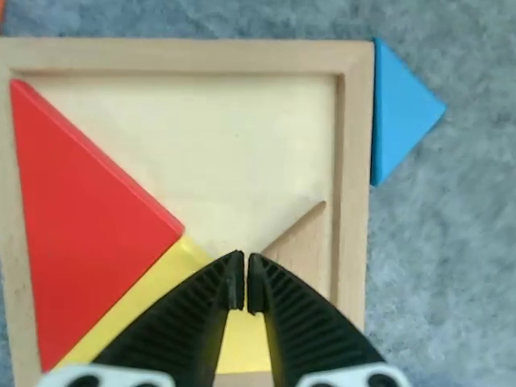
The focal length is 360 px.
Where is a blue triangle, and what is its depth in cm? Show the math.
Location: (399, 109)
Edge pixels: (374, 112), (443, 113)
Size in pixels = √((443 − 374)² + (113 − 112)²) = 69 px
Actual size ≈ 2.4 cm
Depth = focal length × actual size ÷ size in pixels = 360 × 2.4 ÷ 69 = 12.5 cm
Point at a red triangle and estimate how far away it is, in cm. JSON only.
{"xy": [80, 218], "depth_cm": 12.1}
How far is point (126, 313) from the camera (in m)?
0.13
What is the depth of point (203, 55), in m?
0.12
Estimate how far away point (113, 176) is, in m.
0.12
